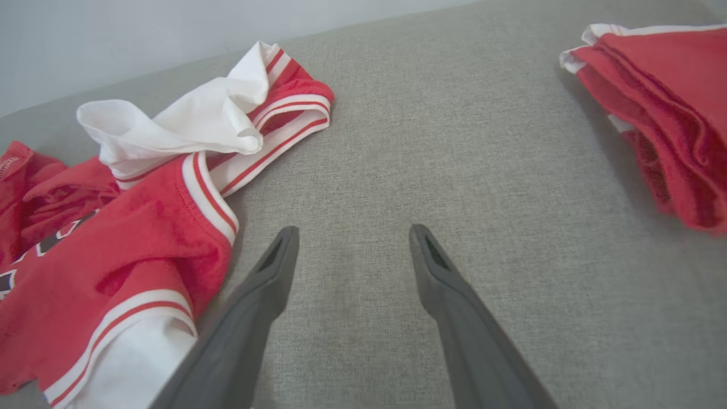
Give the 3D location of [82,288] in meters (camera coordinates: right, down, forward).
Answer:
(-0.161, 0.037, 0.149)

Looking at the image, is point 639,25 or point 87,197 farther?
point 639,25

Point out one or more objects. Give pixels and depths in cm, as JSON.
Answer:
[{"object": "cushion", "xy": [658, 107], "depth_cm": 13.9}]

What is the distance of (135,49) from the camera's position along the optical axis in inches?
17.59

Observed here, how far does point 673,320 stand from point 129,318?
27.4 centimetres

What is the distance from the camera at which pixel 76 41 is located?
0.425 m

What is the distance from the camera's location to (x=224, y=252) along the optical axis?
167mm

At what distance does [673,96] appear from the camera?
134 mm

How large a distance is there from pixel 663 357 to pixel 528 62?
8.58 inches

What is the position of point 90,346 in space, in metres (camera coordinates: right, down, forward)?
(-0.150, 0.067, 0.141)

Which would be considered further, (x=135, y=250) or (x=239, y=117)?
(x=239, y=117)

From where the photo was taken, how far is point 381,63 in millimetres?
250

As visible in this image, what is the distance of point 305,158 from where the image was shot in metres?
0.210

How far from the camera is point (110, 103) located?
0.505 ft

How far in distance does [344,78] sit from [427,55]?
0.077 m

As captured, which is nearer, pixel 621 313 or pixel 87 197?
pixel 621 313

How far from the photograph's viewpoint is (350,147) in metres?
0.208
